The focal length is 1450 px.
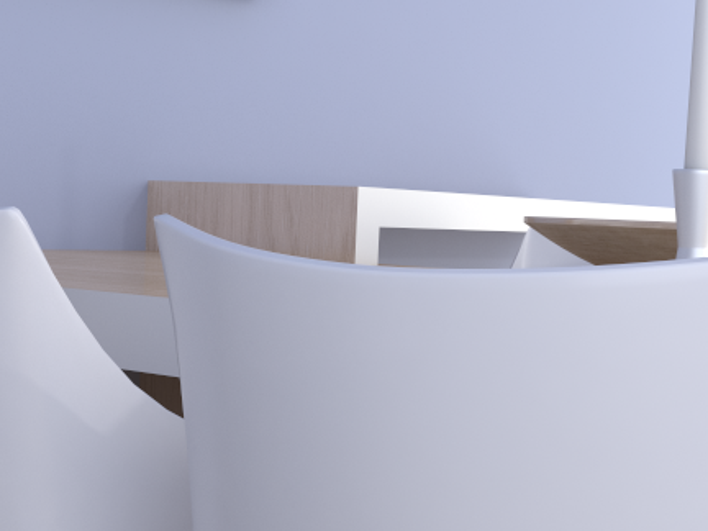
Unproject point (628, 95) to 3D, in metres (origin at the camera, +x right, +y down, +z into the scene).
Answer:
(0.74, -0.46, 3.92)

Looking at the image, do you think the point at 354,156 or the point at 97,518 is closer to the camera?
the point at 97,518

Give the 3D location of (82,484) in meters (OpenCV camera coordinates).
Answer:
(-0.20, 0.16, 1.07)

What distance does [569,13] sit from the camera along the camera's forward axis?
3642mm

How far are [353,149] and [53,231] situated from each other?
2.63ft

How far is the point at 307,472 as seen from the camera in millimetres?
800

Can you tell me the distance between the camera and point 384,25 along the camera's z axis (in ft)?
9.95

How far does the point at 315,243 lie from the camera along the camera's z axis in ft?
7.52

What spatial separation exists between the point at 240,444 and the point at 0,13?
1564mm

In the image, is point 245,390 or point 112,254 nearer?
point 245,390

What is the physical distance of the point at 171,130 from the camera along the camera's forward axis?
256 cm

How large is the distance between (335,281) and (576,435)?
0.15 metres

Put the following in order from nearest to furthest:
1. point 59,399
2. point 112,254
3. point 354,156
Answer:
point 59,399 < point 112,254 < point 354,156

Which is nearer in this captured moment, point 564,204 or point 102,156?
point 102,156

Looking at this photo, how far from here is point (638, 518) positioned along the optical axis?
70 centimetres

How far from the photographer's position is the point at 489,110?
3372 millimetres

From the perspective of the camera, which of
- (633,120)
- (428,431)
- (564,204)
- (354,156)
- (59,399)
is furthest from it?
(633,120)

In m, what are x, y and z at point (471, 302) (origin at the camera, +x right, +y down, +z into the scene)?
(0.06, 0.02, 0.71)

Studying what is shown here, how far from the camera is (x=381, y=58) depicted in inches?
119

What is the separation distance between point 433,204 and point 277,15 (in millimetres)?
591

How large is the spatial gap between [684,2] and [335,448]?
3.62 m

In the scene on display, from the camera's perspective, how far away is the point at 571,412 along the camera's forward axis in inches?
27.6

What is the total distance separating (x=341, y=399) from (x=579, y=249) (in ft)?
2.20
